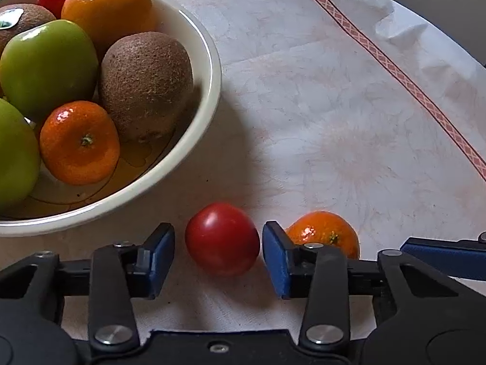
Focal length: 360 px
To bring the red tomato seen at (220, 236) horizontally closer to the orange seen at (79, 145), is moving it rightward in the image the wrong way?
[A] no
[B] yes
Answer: B
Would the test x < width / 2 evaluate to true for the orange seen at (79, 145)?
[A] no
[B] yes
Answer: B
